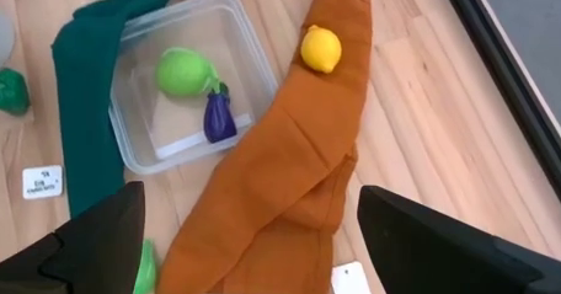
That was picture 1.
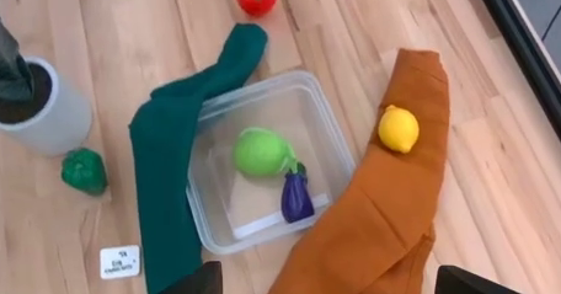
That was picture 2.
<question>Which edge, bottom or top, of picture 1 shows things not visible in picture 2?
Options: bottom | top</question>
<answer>bottom</answer>
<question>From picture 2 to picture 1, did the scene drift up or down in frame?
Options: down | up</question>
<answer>up</answer>
